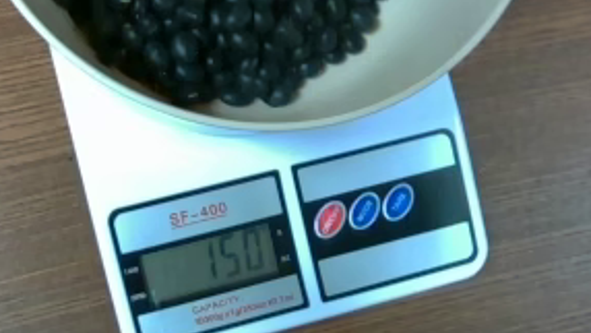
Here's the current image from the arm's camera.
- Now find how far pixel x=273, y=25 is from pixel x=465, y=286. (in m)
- 0.142 m.
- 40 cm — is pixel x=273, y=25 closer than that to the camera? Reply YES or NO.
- YES.
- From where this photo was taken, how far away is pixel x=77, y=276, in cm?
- 26.4 cm.
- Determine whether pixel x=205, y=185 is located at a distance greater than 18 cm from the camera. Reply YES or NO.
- YES.
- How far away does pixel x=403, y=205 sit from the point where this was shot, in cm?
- 27.4 cm.
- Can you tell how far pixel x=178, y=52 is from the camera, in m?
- 0.224 m.
